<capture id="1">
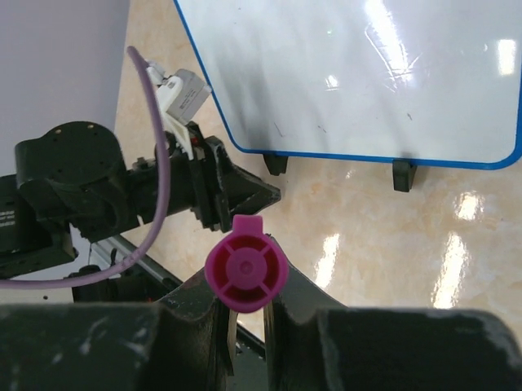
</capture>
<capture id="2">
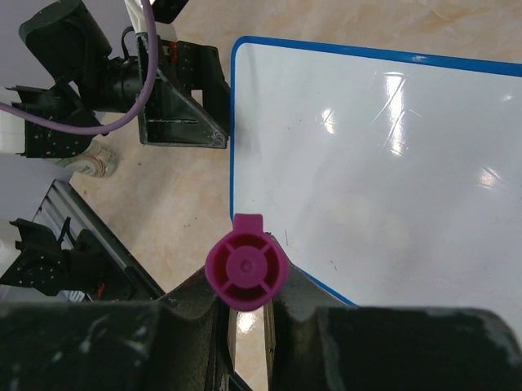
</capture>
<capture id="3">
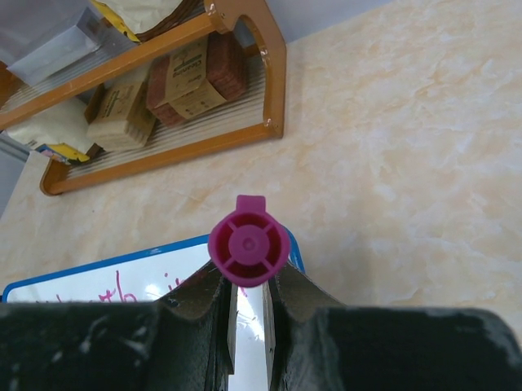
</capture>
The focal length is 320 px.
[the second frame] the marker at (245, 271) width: 0.018 metres.
